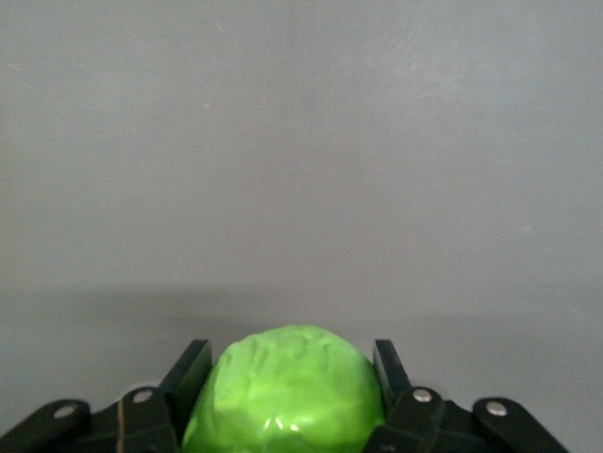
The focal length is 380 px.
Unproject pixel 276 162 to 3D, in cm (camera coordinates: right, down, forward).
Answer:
(-2.1, -5.4, 32.3)

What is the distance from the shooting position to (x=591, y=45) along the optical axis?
11.91 inches

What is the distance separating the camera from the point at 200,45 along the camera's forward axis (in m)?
0.314

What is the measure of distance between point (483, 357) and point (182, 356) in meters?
0.295

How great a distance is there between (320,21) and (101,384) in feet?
1.227

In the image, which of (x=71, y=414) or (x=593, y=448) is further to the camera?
(x=593, y=448)

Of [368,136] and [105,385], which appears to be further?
[105,385]

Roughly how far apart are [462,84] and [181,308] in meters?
0.307

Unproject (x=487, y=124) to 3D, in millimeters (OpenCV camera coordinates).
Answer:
(155, -85, 313)

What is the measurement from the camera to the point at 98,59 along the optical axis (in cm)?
31.8

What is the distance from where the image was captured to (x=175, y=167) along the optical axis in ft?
1.072

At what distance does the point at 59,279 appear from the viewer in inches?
13.48

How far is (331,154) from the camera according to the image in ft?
1.052

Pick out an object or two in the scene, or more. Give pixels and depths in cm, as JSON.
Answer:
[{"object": "apple", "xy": [285, 397], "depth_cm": 10.8}]

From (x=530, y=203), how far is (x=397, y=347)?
17.0cm

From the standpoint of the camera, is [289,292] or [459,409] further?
[289,292]

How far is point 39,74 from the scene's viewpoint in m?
0.321

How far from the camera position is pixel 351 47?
0.310 m
